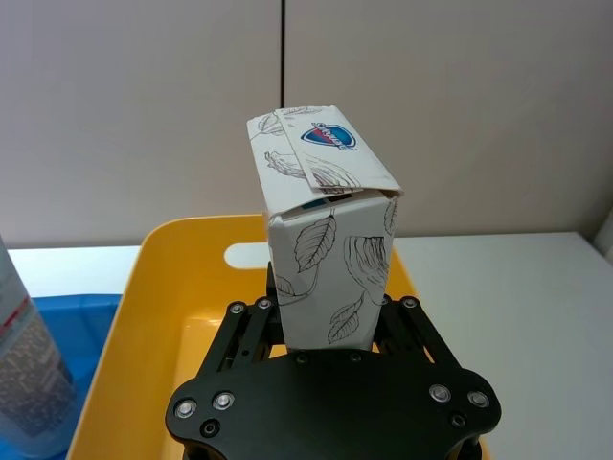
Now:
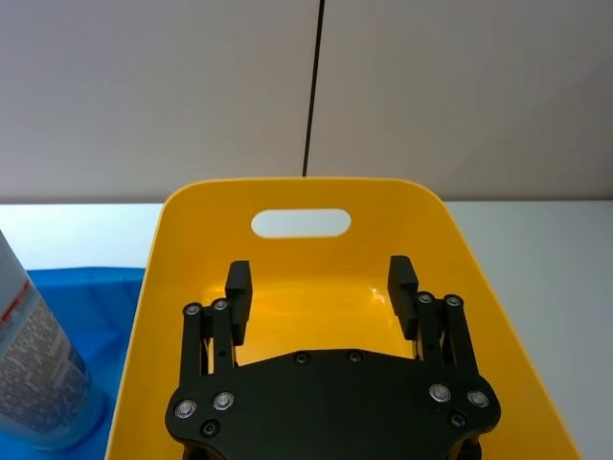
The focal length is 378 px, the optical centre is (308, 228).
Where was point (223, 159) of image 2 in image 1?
[208, 204]
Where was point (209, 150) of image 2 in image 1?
[195, 197]
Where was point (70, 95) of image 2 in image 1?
[77, 153]
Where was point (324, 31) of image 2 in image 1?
[287, 95]
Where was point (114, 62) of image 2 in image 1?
[114, 126]
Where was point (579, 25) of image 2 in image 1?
[505, 84]
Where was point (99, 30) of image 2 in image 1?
[102, 102]
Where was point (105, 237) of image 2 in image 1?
[102, 274]
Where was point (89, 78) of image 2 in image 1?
[93, 139]
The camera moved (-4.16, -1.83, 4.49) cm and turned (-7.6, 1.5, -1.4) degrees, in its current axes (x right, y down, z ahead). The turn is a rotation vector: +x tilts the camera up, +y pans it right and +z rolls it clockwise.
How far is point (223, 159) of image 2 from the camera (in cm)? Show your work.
Match in image 1: (208, 204)
Lens distortion: small
Without the rotation = (208, 204) rotated by (7.6, -1.5, 1.4) degrees = (197, 150)
Disparity in x = 197 - 223 = -26 px
Pixels from centre = 197 - 308 = -111 px
Depth = (focal length * move right - pixels from centre * move ahead) / disparity = (378 * (-4.16) - (-111) * 4.49) / (-26) = (-1572.48 - (-498.39)) / (-26) = -1074.09 / (-26) = 41.3 cm
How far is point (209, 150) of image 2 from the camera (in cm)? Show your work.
Match in image 1: (195, 197)
Lens distortion: small
Without the rotation = (195, 197) rotated by (7.6, -1.5, 1.4) degrees = (183, 142)
Disparity in x = 183 - 209 = -26 px
Pixels from centre = 183 - 308 = -125 px
Depth = (focal length * move right - pixels from centre * move ahead) / disparity = (378 * (-4.16) - (-125) * 4.49) / (-26) = (-1572.48 - (-561.25)) / (-26) = -1011.23 / (-26) = 38.9 cm
